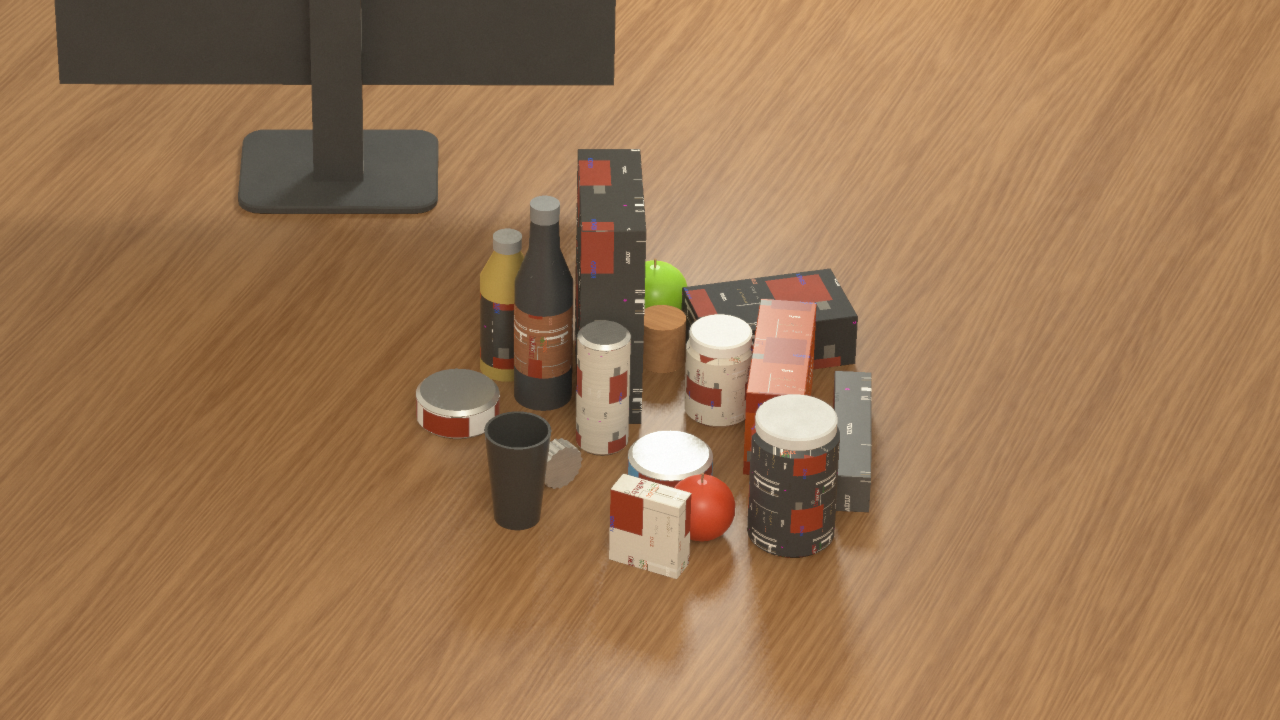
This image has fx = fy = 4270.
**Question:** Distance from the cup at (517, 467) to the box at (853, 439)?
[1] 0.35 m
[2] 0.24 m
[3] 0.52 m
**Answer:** 1

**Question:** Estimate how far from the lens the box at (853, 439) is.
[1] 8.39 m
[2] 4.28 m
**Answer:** 2

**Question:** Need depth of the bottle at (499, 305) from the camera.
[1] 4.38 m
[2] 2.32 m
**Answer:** 1

